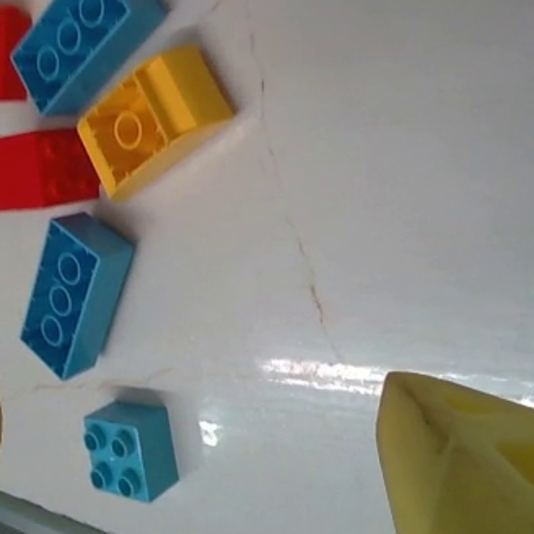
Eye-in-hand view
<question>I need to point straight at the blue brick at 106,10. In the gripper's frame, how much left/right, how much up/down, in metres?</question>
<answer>0.030 metres to the left; 0.020 metres up</answer>
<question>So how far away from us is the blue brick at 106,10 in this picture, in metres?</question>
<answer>0.233 metres</answer>
